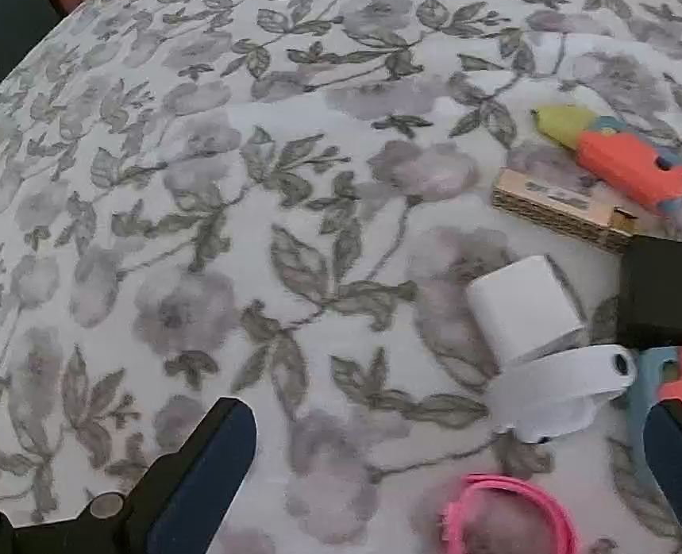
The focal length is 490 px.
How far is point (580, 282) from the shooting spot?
22.6cm

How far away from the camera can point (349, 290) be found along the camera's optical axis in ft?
0.841

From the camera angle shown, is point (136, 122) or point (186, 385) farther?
point (136, 122)

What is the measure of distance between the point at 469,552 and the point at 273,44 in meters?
0.387

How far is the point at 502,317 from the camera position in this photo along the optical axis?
20.3 centimetres

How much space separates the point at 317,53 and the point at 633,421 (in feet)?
1.096

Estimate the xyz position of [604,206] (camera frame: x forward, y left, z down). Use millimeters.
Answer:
(220, -132, -36)

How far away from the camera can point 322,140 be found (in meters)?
0.306

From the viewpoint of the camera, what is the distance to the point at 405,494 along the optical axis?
0.205 meters

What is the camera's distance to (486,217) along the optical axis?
0.255 metres

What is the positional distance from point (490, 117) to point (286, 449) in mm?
228

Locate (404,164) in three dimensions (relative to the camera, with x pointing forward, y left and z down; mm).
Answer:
(285, -37, -67)

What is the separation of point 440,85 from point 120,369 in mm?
265

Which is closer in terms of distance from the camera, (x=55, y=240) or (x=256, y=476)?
(x=256, y=476)

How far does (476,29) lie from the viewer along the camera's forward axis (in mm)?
330

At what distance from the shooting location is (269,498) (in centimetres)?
21.8

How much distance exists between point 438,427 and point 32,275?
319 mm

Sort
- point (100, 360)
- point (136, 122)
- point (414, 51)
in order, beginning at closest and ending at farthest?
point (100, 360)
point (414, 51)
point (136, 122)

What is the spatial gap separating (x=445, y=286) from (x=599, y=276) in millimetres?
81

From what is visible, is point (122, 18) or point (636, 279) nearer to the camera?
point (636, 279)

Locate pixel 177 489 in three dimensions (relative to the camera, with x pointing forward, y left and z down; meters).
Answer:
(0.081, 0.032, 0.039)

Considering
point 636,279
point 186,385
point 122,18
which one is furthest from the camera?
point 122,18

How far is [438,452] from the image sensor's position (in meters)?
0.209
